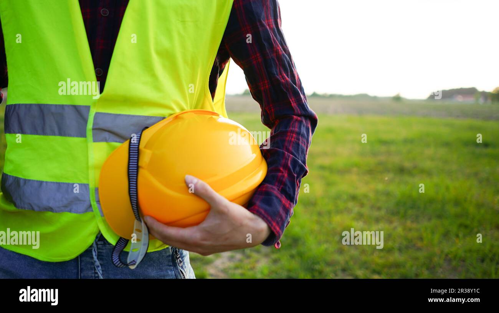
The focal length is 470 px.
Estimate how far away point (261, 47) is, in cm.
80.6
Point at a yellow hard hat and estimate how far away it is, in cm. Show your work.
Position in the image: (179, 159)
Endpoints: (100, 201), (256, 143)
Apparent size = sqrt((256 - 100)**2 + (201 - 143)**2) = 166 px
Real size ~ 26.0 cm
Distance = focal length * real size / apparent size = 470 * 26.0 / 166 = 73.6 cm
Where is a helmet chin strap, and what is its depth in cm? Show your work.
Position in the image: (139, 222)
Endpoints: (131, 268), (136, 134)
Apparent size = sqrt((136 - 131)**2 + (268 - 134)**2) = 134 px
Real size ~ 21.0 cm
Distance = focal length * real size / apparent size = 470 * 21.0 / 134 = 73.7 cm
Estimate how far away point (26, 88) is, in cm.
75.7
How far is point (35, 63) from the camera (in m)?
0.75
